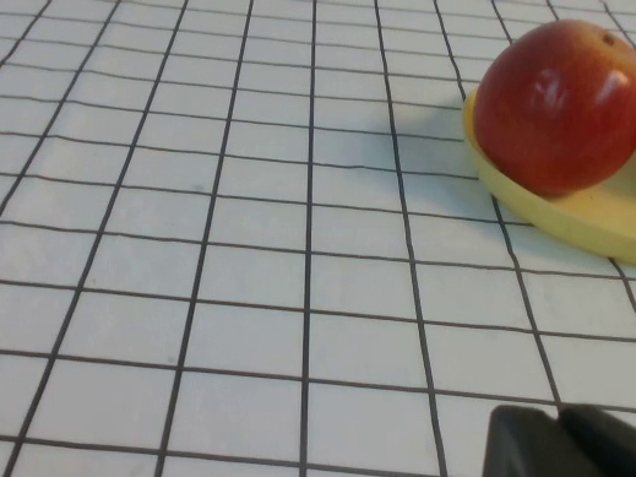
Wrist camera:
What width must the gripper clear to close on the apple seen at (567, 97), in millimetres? 80 millimetres
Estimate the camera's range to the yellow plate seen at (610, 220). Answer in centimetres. 38.1 centimetres
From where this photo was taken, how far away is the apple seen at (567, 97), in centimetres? 34.5 centimetres
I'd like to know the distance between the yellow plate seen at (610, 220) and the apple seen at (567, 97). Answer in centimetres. 7.3 centimetres
